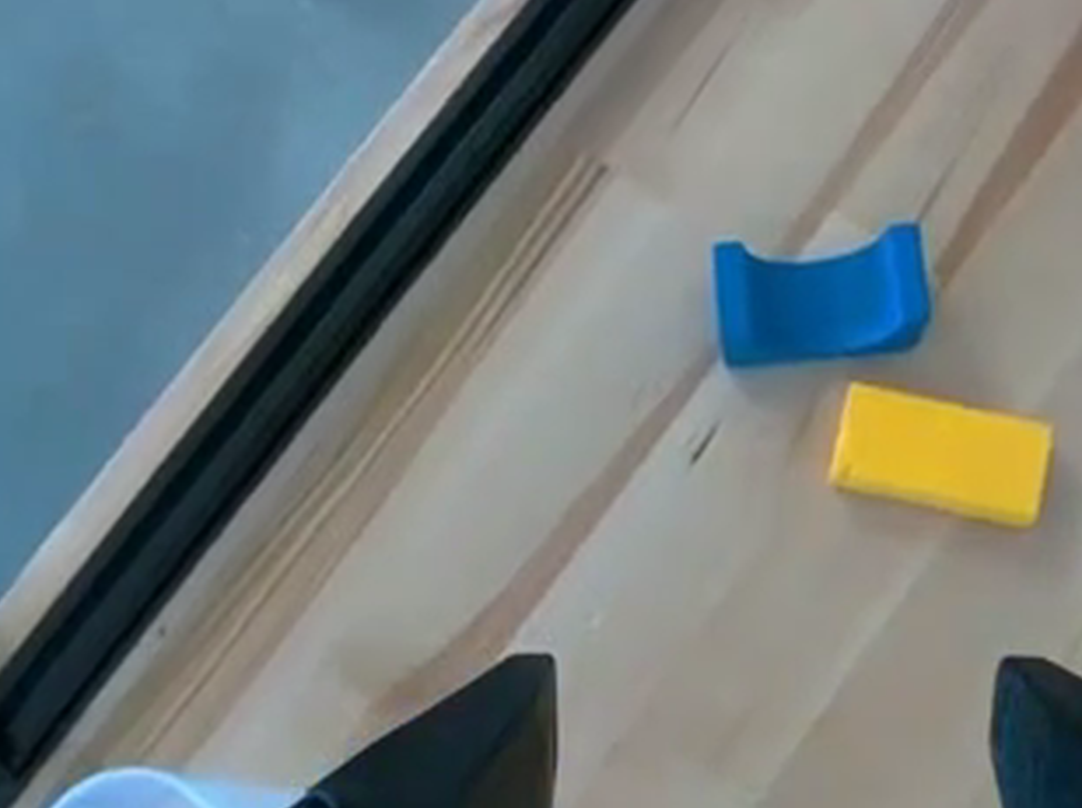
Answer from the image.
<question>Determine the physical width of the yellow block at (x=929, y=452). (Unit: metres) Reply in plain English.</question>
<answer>Approximately 0.031 m.</answer>
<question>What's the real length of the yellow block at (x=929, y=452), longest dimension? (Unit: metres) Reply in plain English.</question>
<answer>Maybe 0.062 m.</answer>
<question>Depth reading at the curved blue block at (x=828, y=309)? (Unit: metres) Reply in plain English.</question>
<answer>It's about 0.346 m away.</answer>
